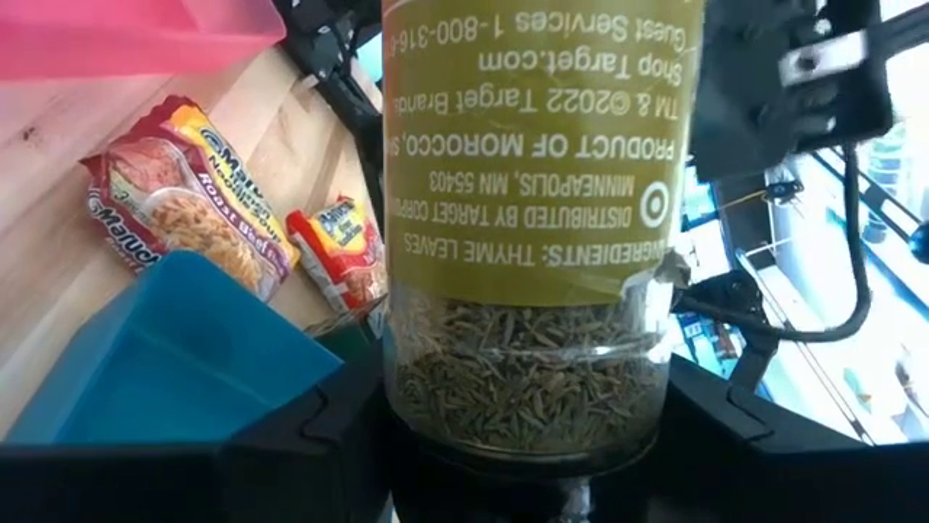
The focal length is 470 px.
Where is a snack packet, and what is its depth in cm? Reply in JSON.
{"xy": [176, 198], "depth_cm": 25.5}
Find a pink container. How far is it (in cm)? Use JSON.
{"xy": [66, 37], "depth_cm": 22.5}
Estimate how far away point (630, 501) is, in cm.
7.4
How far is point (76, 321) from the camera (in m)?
0.23
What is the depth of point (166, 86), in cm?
34.4
